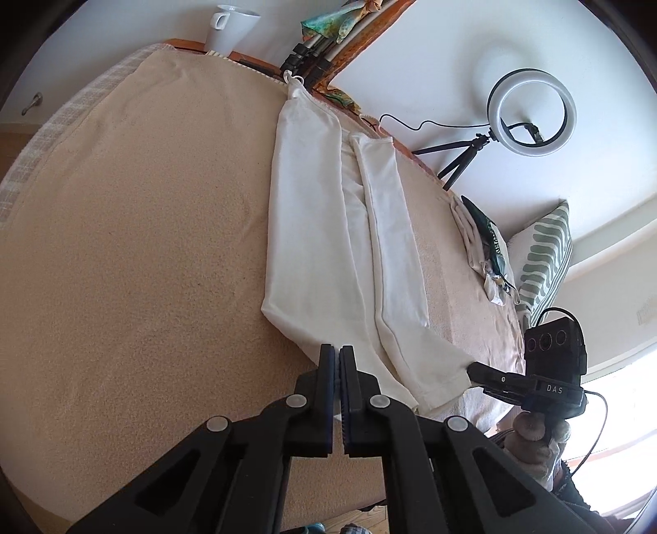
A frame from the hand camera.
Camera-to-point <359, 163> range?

31.4cm.

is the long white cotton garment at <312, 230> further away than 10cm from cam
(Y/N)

Y.

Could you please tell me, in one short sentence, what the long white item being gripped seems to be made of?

It seems to be made of fabric.

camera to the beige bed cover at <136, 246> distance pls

12.9cm.

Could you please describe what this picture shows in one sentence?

A wide-angle view shows black grippers handling a long white piece of cloth laid over a beige-covered surface, with a ring light on a tripod, a striped pillow and a white mug around it.

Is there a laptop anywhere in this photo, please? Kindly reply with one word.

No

